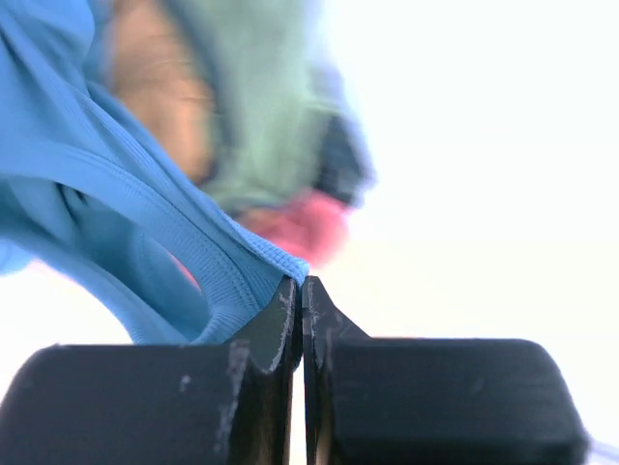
Pixel (426, 111) is how far from the camera?
Answer: ~41.9 cm
Pixel (426, 111) is how far from pixel (436, 94)?
Answer: ~2.5 cm
How far does the camera sit from pixel (194, 86)?
Answer: ~30.5 cm
